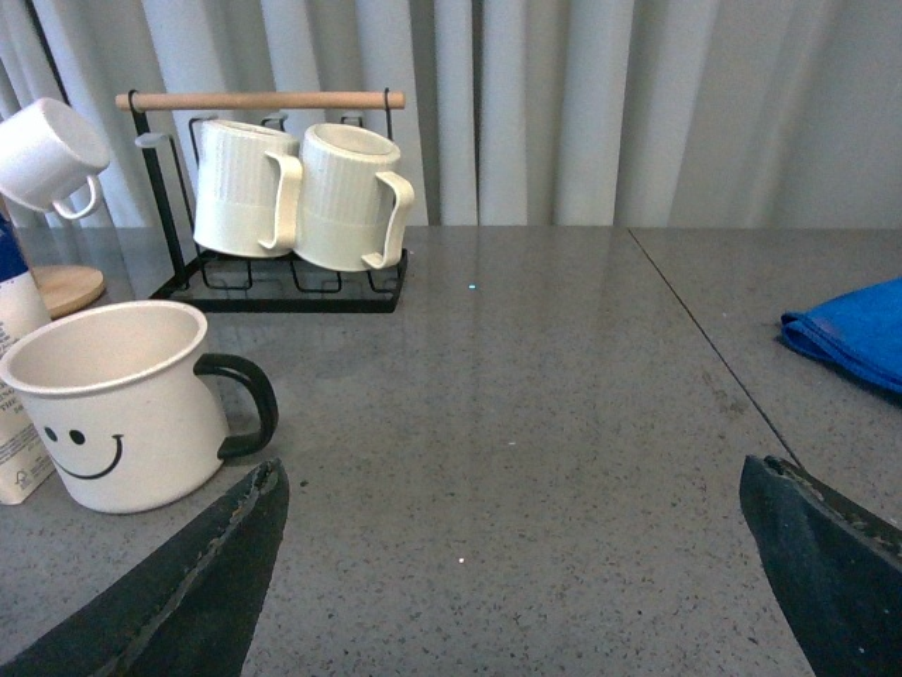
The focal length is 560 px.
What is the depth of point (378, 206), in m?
0.44
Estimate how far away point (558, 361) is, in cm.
43.1
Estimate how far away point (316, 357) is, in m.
0.44
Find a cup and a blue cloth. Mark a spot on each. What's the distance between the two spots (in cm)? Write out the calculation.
Cup: at (116, 401), depth ≈ 26.2 cm
Blue cloth: at (851, 326), depth ≈ 42.4 cm
Difference in the image plane ≈ 46.5 cm
Depth difference = 42.4 − 26.2 = 16.2 cm
Straight-line distance = √(difference in the image plane² + depth difference²) = √(46.5² + 16.2²) = 49.2 cm
